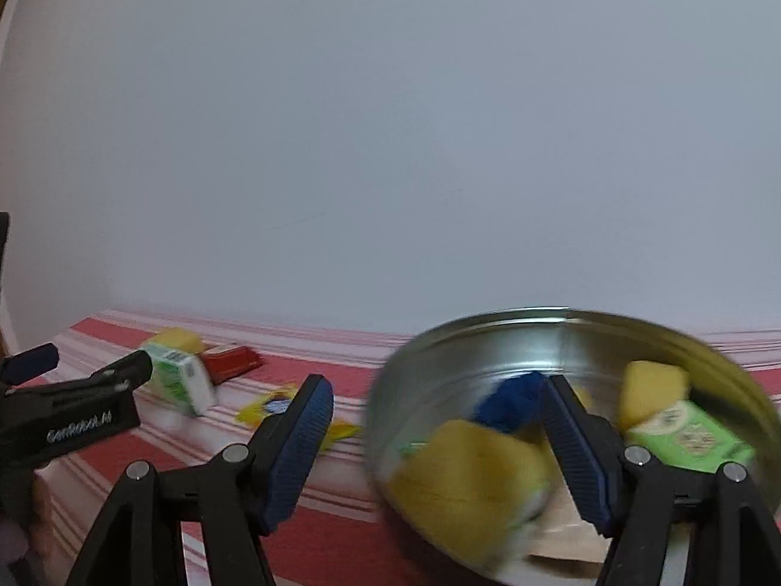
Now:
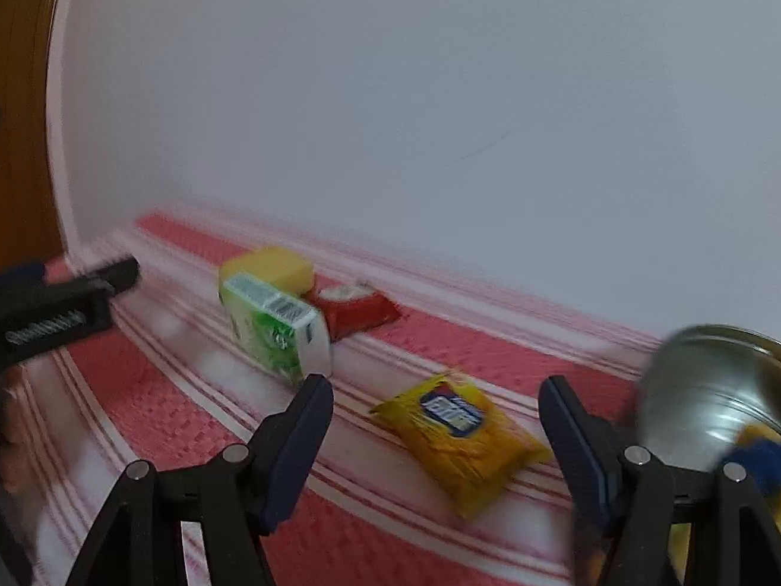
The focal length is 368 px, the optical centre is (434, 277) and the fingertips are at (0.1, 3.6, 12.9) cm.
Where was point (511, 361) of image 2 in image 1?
[343, 378]
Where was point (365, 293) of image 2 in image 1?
[234, 347]
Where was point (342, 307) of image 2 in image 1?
[217, 357]
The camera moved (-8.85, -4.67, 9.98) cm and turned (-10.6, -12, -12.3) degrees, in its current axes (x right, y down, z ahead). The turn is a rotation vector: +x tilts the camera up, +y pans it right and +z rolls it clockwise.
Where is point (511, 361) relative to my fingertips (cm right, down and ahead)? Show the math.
Same point in image 1: (343, 378)
Lens distortion: too large to triangulate
Depth by eye ≈ 29.3 cm
Right of the camera ≈ 6.3 cm
Down from the camera ≈ 7.0 cm
Offset = (right, down, depth) − fingertips = (6.3, 7.0, 29.3) − (0.1, 3.6, 12.9) = (6.2, 3.4, 16.4) cm
Between the fingers? no
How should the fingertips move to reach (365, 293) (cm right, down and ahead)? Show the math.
Same point in image 1: (234, 347)
Lens distortion: too large to triangulate
Depth by eye ≈ 30.2 cm
Right of the camera = (x − centre x) × depth ÷ focal length = (365 − 434) × 30.2 ÷ 368 = -5.7 cm
Down from the camera = (y − centre y) × depth ÷ focal length = (293 − 277) × 30.2 ÷ 368 = 1.3 cm
Offset = (right, down, depth) − fingertips = (-5.7, 1.3, 30.2) − (0.1, 3.6, 12.9) = (-5.8, -2.3, 17.3) cm
Between the fingers? no
